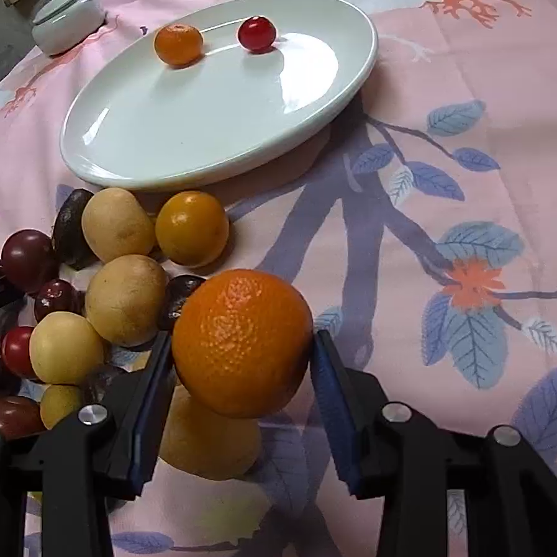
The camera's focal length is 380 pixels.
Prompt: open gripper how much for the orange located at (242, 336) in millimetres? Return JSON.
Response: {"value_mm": 39}

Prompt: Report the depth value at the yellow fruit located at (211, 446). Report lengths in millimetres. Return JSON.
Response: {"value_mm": 113}

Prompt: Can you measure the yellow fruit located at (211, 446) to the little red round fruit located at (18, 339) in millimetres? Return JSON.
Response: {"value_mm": 125}

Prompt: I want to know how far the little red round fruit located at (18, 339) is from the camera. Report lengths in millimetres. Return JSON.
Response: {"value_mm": 172}

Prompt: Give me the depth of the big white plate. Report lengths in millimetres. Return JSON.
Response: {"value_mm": 285}

